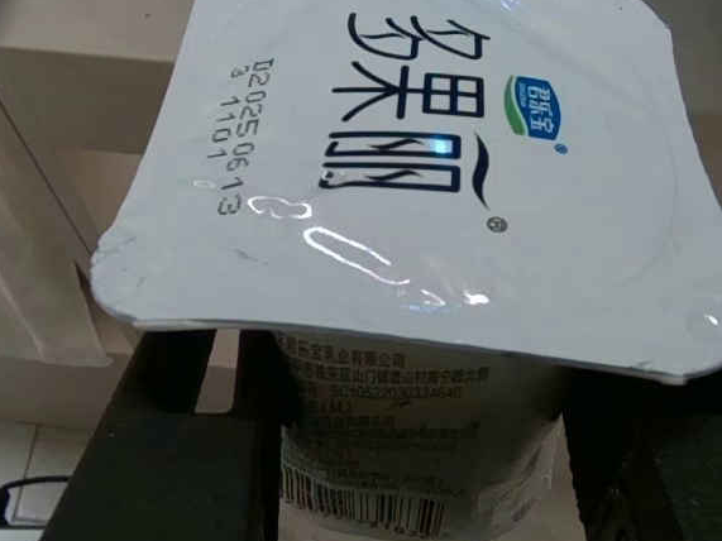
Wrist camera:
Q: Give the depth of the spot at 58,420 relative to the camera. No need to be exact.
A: 1118 mm
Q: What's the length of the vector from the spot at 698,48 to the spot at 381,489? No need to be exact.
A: 315 mm
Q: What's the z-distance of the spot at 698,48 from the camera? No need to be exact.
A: 360 mm
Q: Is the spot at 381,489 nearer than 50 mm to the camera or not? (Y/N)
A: N
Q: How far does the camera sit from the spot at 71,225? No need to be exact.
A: 534 mm
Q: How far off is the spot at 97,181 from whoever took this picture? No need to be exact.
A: 532 mm
